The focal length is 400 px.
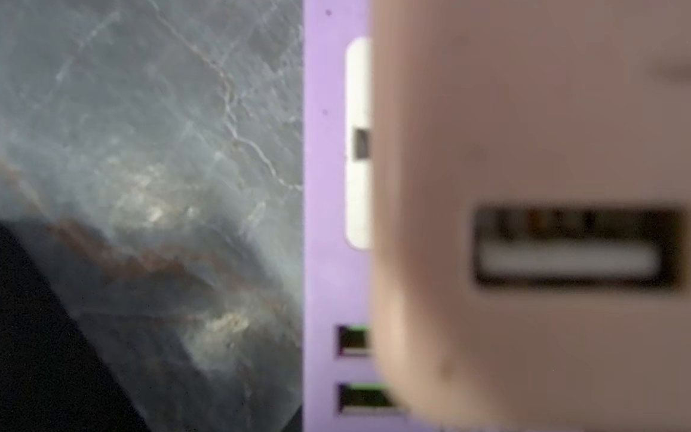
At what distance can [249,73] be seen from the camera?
0.106 m

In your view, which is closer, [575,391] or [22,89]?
[575,391]

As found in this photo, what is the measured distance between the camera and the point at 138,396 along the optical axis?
0.119 m

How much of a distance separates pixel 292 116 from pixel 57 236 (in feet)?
0.212

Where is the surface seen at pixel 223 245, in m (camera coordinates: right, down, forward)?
(-0.029, 0.006, 0.111)

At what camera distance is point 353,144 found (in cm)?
7.0

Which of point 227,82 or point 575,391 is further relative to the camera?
point 227,82

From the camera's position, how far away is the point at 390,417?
0.073m

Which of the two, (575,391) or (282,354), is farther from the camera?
(282,354)

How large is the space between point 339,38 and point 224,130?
0.158ft

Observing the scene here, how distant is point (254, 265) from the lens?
4.31 inches

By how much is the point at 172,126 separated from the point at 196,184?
0.015 meters

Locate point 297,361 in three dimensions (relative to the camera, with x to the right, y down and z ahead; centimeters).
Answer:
(-1.0, 3.3, 10.9)

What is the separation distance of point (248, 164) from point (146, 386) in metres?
0.058

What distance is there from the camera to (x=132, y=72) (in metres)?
0.112

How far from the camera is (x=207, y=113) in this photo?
0.109m

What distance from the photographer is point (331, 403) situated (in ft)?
0.247

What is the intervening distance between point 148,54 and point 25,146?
0.037m

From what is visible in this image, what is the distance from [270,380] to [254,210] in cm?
4.0

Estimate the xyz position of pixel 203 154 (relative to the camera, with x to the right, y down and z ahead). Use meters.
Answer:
(-0.034, -0.015, 0.110)

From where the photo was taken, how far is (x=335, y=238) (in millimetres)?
73
